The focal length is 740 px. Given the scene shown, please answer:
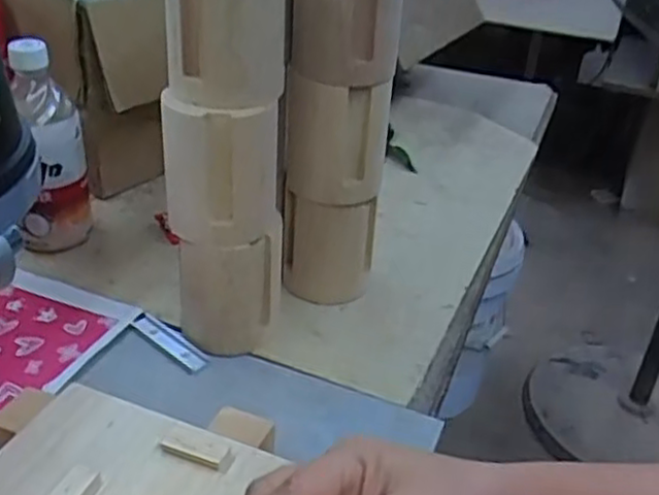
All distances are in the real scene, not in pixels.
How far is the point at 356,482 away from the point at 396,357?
29.2 cm

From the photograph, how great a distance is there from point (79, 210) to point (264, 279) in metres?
0.216

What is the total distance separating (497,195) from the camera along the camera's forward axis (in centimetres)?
84.2

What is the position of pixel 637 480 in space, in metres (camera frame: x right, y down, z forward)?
(0.138, 0.104, 0.338)

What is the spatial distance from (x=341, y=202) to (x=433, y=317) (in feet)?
0.454

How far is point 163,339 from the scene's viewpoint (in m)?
0.588

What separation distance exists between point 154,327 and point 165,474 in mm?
178

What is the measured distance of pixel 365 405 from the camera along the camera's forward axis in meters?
0.545

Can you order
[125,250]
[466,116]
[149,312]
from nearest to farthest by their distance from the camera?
[149,312]
[125,250]
[466,116]

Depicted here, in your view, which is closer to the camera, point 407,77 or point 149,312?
point 149,312

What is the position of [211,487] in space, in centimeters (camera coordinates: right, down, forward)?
(-6.8, 13.8, 43.4)

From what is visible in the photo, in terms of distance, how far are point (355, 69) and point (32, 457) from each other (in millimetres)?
329

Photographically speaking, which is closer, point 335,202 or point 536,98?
point 335,202

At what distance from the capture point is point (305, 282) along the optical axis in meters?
0.638

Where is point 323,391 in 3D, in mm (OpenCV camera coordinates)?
(-5, 106, 554)

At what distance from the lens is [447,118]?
1002mm

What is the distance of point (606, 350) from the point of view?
5.585ft

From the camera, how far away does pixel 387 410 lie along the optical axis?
1.789ft

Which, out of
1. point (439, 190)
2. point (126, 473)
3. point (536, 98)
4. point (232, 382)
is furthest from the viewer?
point (536, 98)

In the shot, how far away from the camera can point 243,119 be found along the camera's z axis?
1.595 feet

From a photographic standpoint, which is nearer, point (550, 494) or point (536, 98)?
point (550, 494)

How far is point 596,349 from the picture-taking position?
1688 mm

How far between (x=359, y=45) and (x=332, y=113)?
57 mm
